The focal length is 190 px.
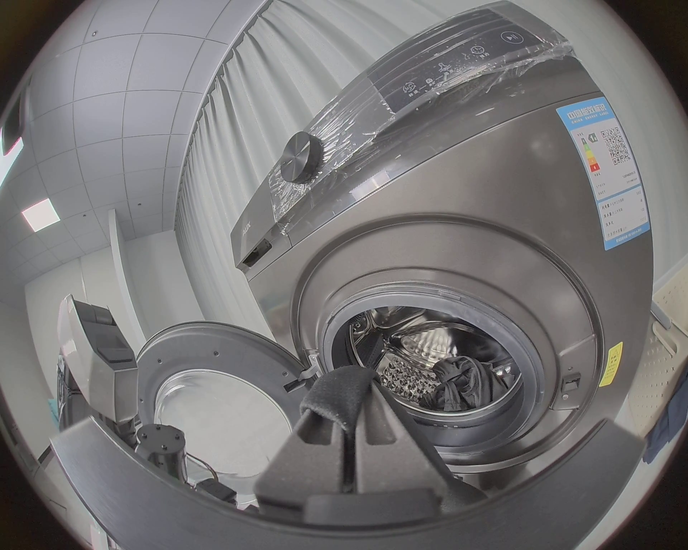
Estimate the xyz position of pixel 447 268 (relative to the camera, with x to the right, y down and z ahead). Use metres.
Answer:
(0.093, -0.005, 0.155)

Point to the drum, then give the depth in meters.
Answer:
(421, 359), 0.506 meters

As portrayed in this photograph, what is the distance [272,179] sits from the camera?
0.238m

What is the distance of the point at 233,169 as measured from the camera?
114.9 cm

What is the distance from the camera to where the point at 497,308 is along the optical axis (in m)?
0.136

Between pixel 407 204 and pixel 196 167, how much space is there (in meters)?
2.612

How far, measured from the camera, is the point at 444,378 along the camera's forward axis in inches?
15.41

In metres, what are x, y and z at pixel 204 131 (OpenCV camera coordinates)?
(-1.500, -1.527, 1.370)

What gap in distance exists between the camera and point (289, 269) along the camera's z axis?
27.2 centimetres

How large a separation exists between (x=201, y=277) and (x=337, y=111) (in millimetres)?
3140

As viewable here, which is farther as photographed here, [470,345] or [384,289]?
[470,345]

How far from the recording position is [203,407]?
0.821 ft

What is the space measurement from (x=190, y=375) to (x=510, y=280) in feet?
1.556

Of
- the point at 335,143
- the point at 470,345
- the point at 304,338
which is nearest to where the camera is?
the point at 335,143

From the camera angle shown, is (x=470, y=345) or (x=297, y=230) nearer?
(x=297, y=230)

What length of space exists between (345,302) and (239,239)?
26.3 cm

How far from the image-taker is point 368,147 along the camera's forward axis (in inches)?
5.56

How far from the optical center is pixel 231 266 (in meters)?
1.561

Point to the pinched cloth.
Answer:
(341, 390)
